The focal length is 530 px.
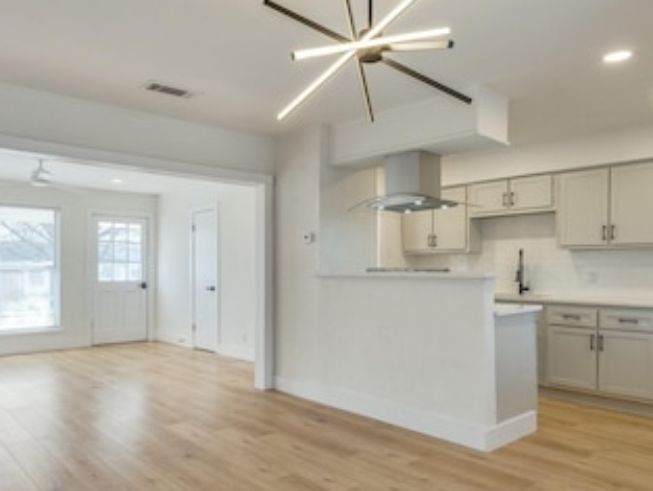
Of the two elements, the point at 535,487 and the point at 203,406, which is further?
the point at 203,406

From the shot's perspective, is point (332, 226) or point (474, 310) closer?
point (474, 310)

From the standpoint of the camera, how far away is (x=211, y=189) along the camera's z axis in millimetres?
7484

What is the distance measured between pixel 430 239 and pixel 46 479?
4.59m

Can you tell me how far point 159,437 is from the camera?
359 centimetres

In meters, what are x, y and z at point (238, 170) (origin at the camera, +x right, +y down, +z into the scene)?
(-0.85, -0.69, 4.94)

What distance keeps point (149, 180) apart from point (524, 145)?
473 centimetres

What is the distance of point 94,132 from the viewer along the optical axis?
156 inches

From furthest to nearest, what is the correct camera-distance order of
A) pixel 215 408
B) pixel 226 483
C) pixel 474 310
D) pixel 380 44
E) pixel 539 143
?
1. pixel 539 143
2. pixel 215 408
3. pixel 474 310
4. pixel 226 483
5. pixel 380 44

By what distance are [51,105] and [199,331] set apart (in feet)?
14.8

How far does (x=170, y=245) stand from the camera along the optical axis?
8358mm

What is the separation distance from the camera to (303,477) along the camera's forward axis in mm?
2973

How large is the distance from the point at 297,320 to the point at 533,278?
2.55 m

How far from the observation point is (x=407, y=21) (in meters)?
2.81

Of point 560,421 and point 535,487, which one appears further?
point 560,421

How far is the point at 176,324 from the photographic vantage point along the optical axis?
26.5 ft

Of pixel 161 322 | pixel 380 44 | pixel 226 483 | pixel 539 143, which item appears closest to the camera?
pixel 380 44

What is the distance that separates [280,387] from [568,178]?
3.43m

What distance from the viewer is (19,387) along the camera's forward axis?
500cm

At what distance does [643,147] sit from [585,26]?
2.35m

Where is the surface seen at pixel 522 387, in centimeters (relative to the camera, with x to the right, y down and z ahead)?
(140, 104, 388)

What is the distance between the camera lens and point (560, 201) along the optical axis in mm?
5303

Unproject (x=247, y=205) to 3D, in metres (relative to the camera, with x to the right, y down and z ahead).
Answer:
(-1.10, -0.51, 7.08)
